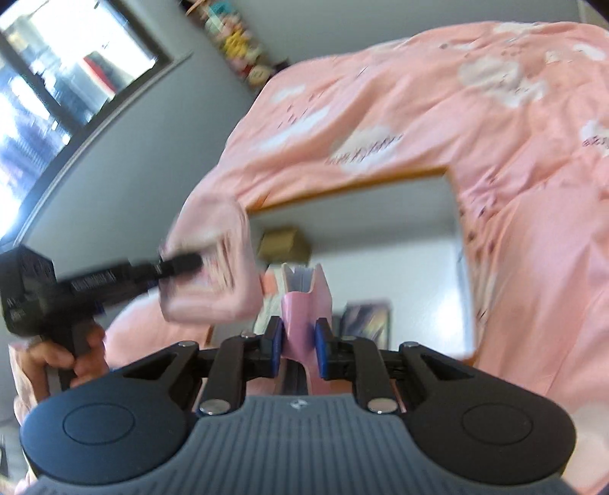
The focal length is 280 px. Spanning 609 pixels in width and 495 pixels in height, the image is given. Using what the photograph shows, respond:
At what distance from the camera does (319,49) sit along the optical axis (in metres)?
1.569

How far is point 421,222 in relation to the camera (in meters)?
0.374

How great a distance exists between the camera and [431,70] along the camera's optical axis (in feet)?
1.408

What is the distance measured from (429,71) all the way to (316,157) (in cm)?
29.9

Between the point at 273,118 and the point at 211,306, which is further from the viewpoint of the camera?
the point at 273,118

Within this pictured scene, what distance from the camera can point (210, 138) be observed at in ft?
5.392

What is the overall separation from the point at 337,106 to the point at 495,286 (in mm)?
468

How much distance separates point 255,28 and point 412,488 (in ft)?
7.320

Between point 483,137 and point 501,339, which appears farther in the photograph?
point 483,137

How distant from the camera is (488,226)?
0.307 m

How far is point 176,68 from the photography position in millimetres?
1378

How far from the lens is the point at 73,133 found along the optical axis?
3.324 ft

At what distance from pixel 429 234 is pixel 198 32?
82.23 inches

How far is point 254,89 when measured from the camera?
181.5 cm

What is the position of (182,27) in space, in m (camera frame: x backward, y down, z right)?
(-1.346, -1.550, -0.791)

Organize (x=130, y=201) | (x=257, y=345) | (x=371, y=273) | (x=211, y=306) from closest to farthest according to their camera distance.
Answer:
1. (x=257, y=345)
2. (x=211, y=306)
3. (x=371, y=273)
4. (x=130, y=201)

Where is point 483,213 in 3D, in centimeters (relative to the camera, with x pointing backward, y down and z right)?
(-32.6, -5.9, 25.0)

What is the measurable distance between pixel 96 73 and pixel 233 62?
105.8 cm

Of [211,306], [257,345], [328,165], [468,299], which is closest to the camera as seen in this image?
[257,345]

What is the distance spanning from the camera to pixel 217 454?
0.134 ft

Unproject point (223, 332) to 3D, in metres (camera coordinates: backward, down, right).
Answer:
(-0.324, 0.089, -0.089)

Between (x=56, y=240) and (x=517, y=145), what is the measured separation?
61.89 inches

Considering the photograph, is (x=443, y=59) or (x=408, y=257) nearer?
(x=408, y=257)
